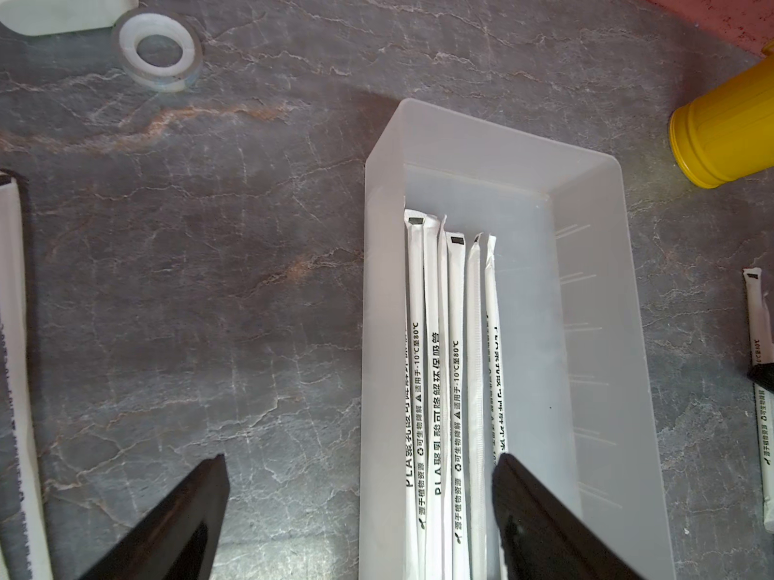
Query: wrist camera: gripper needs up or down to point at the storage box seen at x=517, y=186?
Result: Up.
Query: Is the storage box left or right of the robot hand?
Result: Right.
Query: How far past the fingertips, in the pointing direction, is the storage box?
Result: 21 cm.
